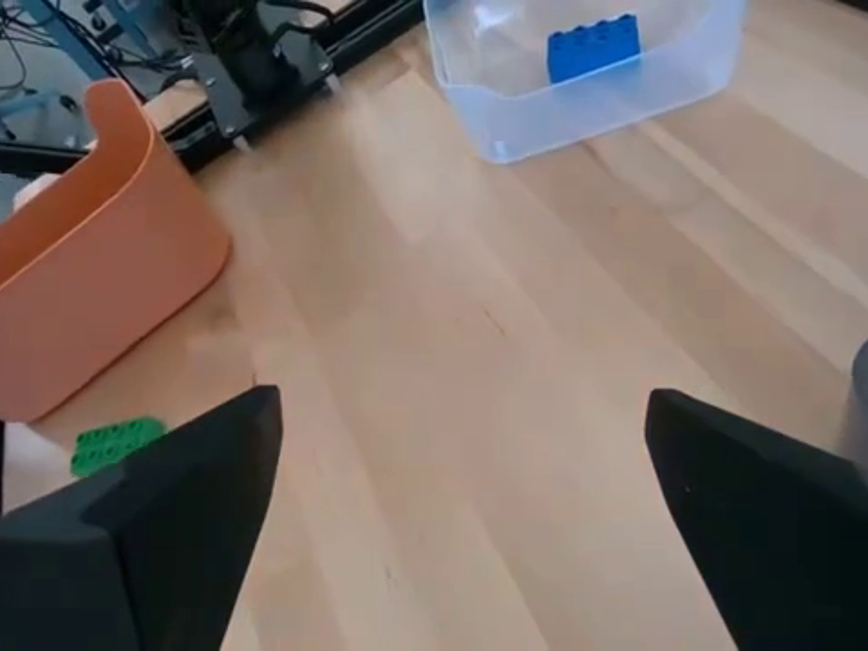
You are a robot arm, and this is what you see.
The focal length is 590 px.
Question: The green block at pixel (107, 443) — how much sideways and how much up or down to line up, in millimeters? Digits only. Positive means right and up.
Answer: (-219, -167)

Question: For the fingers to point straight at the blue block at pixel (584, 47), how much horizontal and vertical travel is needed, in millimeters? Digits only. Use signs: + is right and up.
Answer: (120, 94)

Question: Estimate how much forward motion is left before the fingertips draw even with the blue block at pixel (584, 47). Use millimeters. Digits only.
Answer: 369

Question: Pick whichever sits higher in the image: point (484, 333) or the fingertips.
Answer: point (484, 333)

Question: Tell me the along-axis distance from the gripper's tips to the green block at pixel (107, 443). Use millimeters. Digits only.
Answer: 256

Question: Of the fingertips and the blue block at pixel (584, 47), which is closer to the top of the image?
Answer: the blue block at pixel (584, 47)

